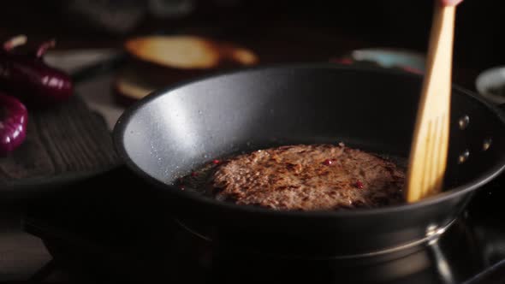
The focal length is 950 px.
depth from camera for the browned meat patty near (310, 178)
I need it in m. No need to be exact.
That's 0.59 m.
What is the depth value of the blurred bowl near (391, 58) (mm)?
That's 903 mm.
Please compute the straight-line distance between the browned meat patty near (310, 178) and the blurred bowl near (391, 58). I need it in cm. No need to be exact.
Just about 35 cm.
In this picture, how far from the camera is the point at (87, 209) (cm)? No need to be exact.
Its depth is about 57 cm.
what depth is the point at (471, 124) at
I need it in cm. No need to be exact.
Close to 60 cm.
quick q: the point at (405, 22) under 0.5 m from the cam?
No.
